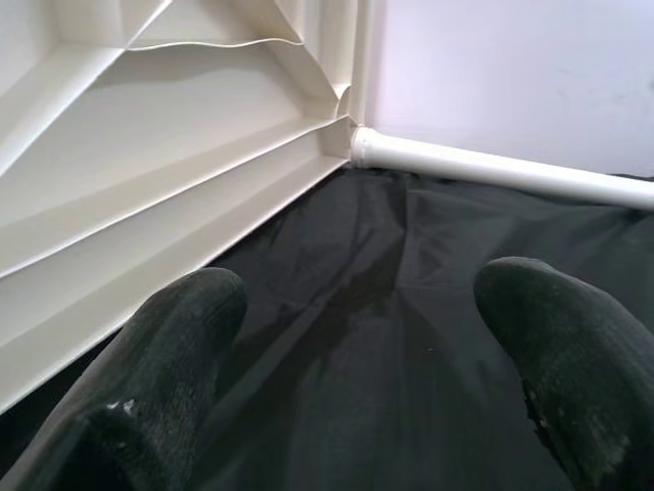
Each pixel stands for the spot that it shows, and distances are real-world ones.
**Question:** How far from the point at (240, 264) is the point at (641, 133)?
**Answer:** 53.8 centimeters or so.

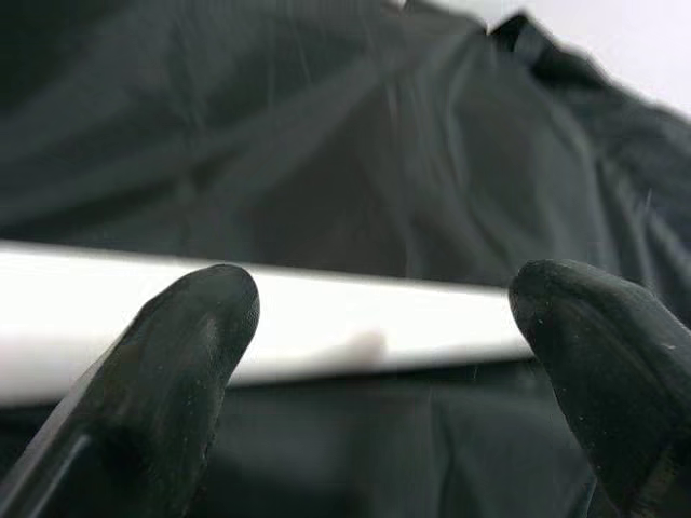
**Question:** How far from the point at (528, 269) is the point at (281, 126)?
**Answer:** 14.7 centimeters or so.

